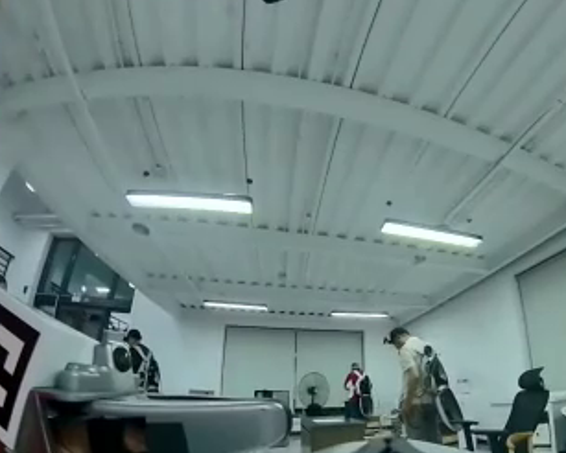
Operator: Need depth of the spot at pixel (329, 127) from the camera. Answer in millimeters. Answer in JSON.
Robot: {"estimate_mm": 2232}
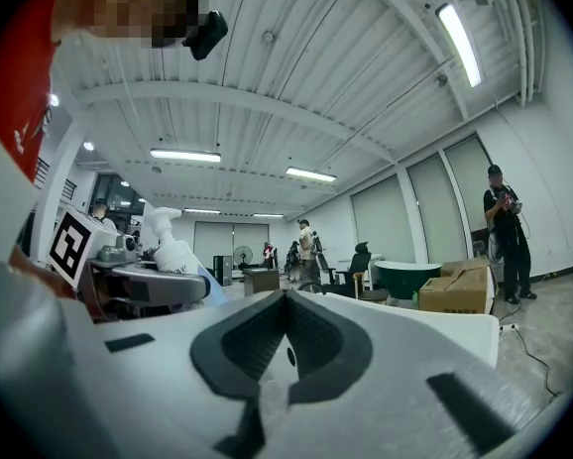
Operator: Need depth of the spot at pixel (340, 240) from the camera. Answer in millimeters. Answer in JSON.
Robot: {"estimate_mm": 4484}
